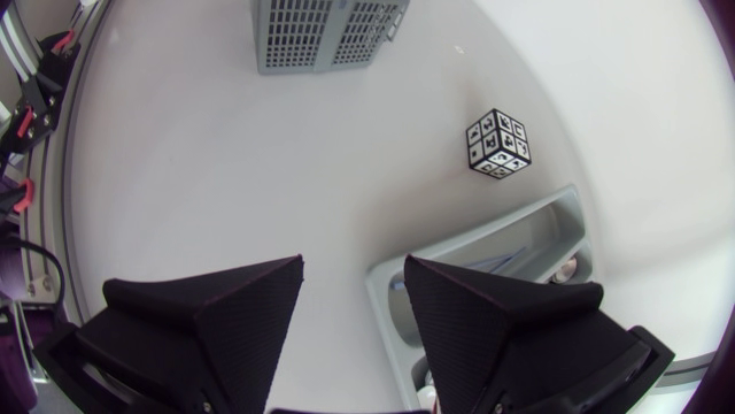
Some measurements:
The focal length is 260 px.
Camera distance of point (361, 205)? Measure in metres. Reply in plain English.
In camera coordinates, point (361, 205) has a depth of 0.250 metres.
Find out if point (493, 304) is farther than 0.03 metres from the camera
yes
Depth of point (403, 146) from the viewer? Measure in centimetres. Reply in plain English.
The range from the camera to point (403, 146) is 28.7 centimetres.
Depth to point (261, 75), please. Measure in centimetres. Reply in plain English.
In camera coordinates, point (261, 75) has a depth of 26.2 centimetres.
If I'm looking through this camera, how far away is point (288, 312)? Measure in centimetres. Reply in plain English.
The camera is separated from point (288, 312) by 9.7 centimetres.
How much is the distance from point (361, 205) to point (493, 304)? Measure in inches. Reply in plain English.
A string stretched from point (361, 205) to point (493, 304) would measure 8.0 inches.
